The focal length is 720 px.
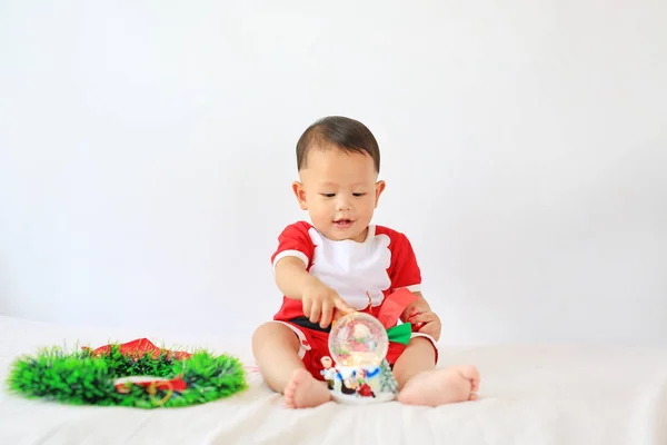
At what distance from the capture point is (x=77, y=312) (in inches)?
82.7

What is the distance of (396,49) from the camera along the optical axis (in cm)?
191

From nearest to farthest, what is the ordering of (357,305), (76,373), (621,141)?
(76,373) < (357,305) < (621,141)

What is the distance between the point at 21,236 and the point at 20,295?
6.9 inches

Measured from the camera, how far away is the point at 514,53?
1.86 m

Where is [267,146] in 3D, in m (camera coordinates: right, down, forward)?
(-0.18, -0.21, 1.96)

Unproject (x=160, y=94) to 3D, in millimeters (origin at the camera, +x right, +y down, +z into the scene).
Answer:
(-479, -356, 2004)

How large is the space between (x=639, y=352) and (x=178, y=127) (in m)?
1.29

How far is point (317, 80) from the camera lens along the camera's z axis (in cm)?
195

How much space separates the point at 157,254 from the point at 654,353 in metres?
1.29

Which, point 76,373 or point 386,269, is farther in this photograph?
point 386,269

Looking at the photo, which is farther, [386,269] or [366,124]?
[366,124]

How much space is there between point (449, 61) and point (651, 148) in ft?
1.81

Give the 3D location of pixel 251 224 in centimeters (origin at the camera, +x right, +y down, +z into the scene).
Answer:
(-22, 0, 198)

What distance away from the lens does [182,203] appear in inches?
79.0

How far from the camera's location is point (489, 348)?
5.20ft

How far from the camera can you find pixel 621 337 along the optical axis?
1.87m

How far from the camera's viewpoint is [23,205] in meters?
2.10

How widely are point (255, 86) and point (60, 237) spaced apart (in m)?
0.72

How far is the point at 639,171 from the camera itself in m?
1.82

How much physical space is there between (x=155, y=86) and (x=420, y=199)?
798mm

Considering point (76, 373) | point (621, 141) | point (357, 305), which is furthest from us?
point (621, 141)

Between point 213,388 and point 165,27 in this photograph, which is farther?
point 165,27
